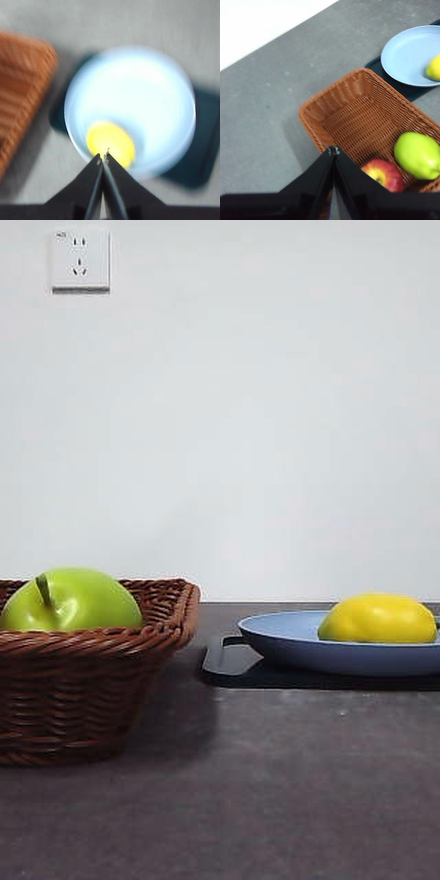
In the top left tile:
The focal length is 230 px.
Seen from the camera, the lemon @ (x=110, y=143) lies at a depth of 12.6 inches.
As far as I can tell, the surface at (x=163, y=184) is 13.8 inches from the camera.
A string stretched from the surface at (x=193, y=102) to the lemon @ (x=110, y=143) would measure 5.5 inches.
Seen from the camera, of the surface at (x=158, y=0) and the surface at (x=217, y=195) the further one is the surface at (x=158, y=0).
The estimated depth of the surface at (x=31, y=51) from the camera is 16.0 inches.
The camera is separated from the surface at (x=51, y=108) by 16.5 inches.
The camera depth at the surface at (x=193, y=102) is 14.0 inches.
The depth of the surface at (x=116, y=197) is 3.5 inches.
